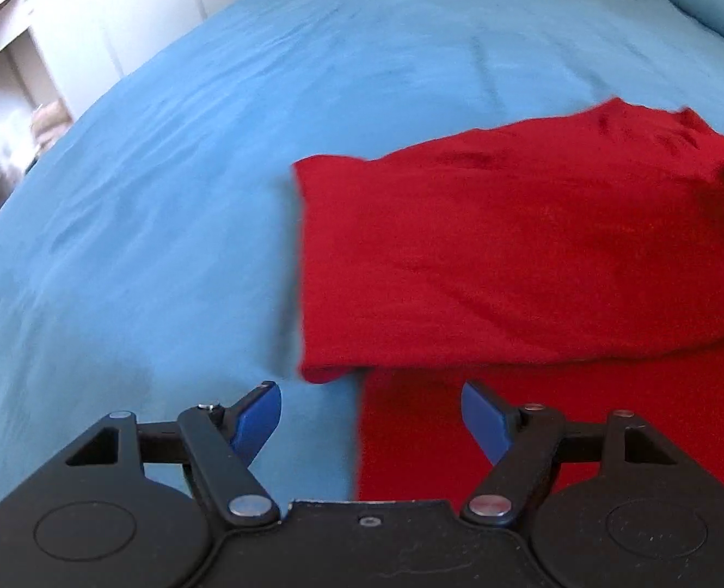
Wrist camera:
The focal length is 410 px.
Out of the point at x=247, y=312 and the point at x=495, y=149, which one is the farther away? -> The point at x=495, y=149
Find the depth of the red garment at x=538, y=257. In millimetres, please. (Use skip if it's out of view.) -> 178 mm
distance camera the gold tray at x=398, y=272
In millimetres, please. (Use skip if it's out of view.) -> skip
